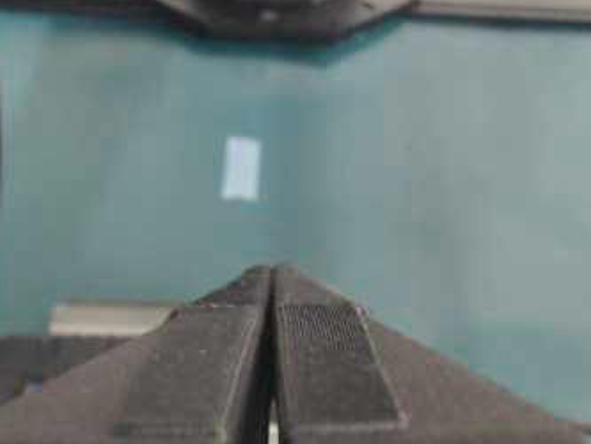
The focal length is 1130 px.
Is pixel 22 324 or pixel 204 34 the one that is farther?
pixel 204 34

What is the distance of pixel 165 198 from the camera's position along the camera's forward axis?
0.590 m

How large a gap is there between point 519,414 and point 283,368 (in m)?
0.021

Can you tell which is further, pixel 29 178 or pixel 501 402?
pixel 29 178

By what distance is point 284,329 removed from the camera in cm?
9.8

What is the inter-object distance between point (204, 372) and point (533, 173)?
0.561 metres

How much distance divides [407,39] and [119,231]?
26.9cm

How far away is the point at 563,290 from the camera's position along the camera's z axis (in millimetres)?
546

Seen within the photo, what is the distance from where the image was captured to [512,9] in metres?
0.775

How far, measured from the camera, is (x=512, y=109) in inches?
26.75

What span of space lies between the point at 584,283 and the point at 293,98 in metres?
0.215

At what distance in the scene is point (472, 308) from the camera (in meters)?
0.532

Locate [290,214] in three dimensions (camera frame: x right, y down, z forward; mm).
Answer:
(-3, -4, 585)

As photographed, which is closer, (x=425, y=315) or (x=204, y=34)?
(x=425, y=315)

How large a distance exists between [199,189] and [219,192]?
1.1 cm

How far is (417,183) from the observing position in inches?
24.06

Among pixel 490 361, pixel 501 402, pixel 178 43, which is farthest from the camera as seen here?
pixel 178 43

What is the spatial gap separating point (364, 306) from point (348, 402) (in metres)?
0.452

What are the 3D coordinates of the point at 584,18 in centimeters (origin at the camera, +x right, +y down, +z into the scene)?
(19.7, -13.9, 77.0)

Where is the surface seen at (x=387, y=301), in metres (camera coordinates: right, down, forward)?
(0.043, 0.037, 0.531)

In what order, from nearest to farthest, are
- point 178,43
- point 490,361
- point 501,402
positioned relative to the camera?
1. point 501,402
2. point 490,361
3. point 178,43

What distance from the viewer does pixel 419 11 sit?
2.519ft

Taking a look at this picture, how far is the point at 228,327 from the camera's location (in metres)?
0.098
